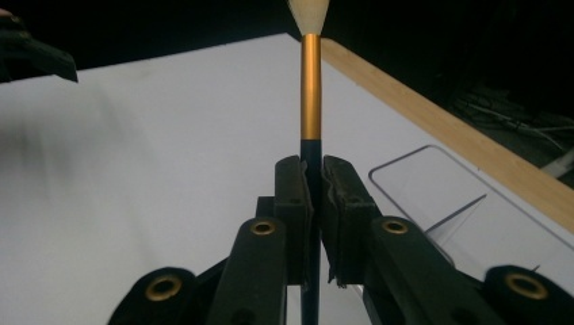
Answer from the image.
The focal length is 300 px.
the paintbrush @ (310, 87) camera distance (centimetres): 8.8
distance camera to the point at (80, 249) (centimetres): 23.1
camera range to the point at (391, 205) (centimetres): 15.9
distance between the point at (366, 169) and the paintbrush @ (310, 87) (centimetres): 24.1
